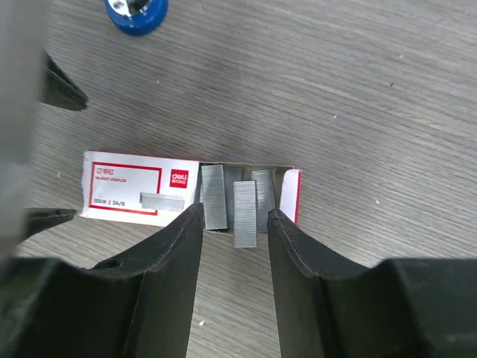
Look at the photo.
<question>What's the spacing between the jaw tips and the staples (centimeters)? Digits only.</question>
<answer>1.1</answer>
